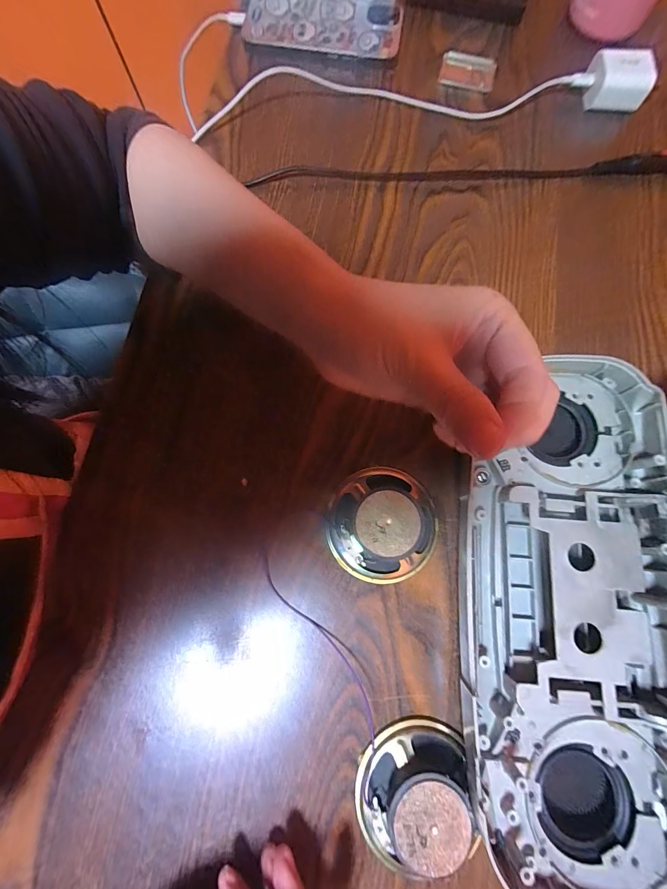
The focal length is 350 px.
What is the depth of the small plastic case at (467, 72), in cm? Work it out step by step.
Edge pixels: (440, 66), (494, 77)
Physical size ≈ 4.7 cm
Apparent size = √((494 - 440)² + (77 - 66)²) = 55 px
Depth = focal length · physical size / apparent size = 350 · 4.7 / 55 = 29.9 cm
